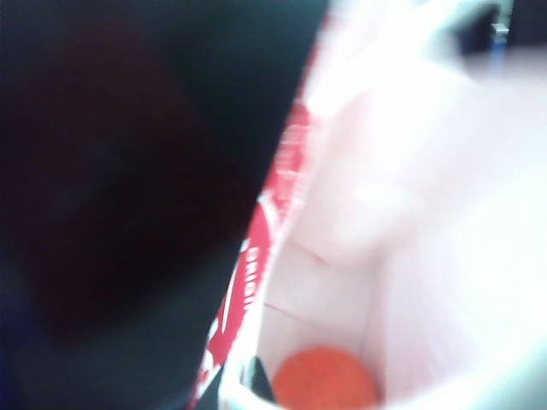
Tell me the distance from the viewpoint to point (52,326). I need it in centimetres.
Close to 27.1 centimetres.

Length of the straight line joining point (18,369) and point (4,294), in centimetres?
That's roughly 5.9 centimetres.

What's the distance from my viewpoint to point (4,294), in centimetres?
I'd say 25.5 centimetres.

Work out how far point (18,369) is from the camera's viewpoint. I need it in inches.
10.7 inches.

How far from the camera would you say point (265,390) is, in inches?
Point (265,390) sits about 3.2 inches away.

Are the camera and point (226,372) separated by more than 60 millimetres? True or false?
true

